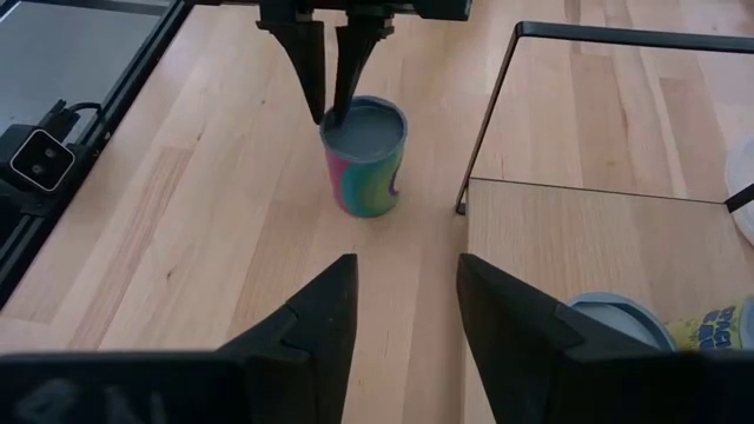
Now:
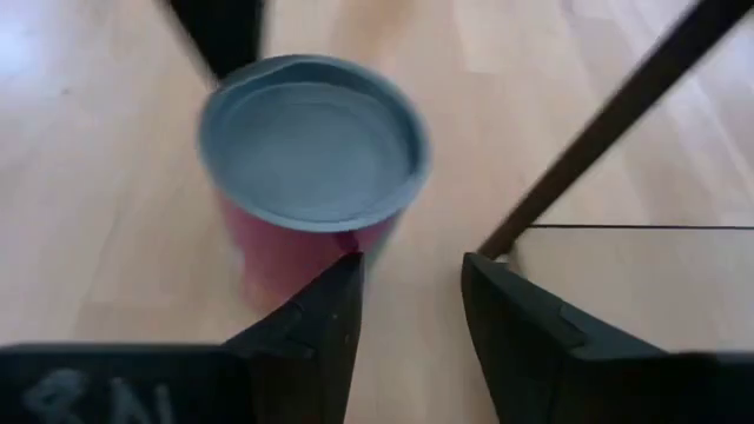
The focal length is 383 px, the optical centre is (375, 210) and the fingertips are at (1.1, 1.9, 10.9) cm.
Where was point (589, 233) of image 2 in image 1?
[504, 186]
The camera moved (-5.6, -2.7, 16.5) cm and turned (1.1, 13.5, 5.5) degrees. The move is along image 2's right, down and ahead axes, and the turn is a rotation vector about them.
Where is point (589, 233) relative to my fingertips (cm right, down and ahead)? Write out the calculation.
Same point in image 1: (504, 186)
Lens distortion: small
Without the rotation = (504, 186) rotated by (-1.1, -13.5, -5.5) degrees = (407, 187)
Parallax in x = 407 - 589 = -182 px
Pixels from centre = 407 - 375 = 32 px
Depth = (focal length × move right - pixels from centre × move ahead) / parallax = (383 × (-5.6) - 32 × 16.5) / (-182) = (-2144.8 - 528) / (-182) = -2672.8 / (-182) = 14.7 cm
Right of the camera = (x - centre x) × depth / focal length = (589 - 375) × 14.7 / 383 = 8.2 cm
Down from the camera = (y - centre y) × depth / focal length = (233 - 210) × 14.7 / 383 = 0.9 cm
From the fingertips = (right, down, depth) - fingertips = (8.2, 0.9, 14.7) - (1.1, 1.9, 10.9) = (7.1, -1.0, 3.8) cm
Between the fingers? no
